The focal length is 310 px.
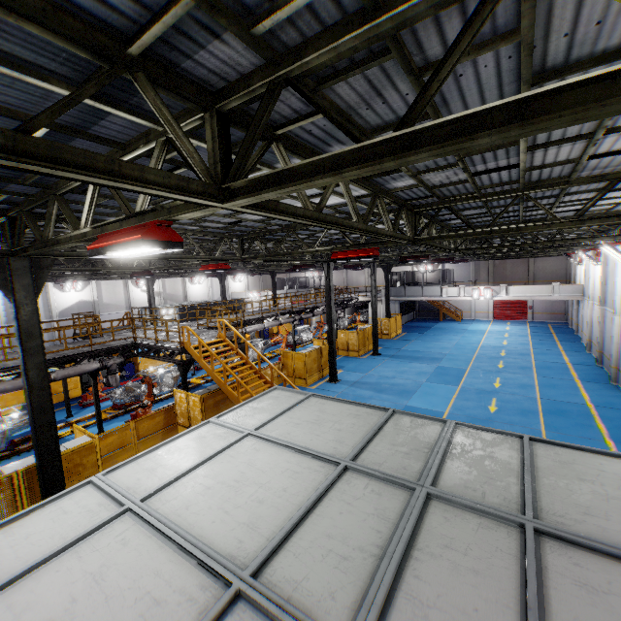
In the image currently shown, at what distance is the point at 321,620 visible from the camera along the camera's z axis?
7.98 ft

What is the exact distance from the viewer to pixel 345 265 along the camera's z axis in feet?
91.3

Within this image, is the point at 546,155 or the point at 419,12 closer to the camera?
the point at 419,12

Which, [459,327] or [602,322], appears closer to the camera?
[602,322]

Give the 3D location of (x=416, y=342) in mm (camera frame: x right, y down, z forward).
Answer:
(10768, 3196, 31469)

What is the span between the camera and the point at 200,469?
4.48 meters

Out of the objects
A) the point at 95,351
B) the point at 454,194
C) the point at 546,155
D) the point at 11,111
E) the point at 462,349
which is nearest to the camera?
the point at 11,111

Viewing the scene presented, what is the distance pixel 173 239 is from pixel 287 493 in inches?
145

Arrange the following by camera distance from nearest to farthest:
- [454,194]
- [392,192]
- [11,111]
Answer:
[11,111]
[392,192]
[454,194]

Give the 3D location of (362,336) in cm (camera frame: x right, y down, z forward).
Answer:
(461, 228, 2758)

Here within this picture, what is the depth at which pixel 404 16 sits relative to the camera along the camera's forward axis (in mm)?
2262

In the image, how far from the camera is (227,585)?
108 inches

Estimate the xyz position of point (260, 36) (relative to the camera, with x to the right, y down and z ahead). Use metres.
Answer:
(-0.42, -2.29, 2.59)

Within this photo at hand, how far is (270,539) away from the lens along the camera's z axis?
3219mm

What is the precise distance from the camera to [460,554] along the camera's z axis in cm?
293

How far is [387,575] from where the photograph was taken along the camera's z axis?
2.70 metres

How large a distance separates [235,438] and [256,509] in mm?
1812

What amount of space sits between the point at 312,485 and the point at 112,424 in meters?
16.6

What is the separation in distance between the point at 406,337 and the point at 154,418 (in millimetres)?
26723

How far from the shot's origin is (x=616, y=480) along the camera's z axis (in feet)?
12.5

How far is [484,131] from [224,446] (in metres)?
5.10

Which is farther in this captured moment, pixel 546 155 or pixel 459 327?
pixel 459 327

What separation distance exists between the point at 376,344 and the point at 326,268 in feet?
33.4
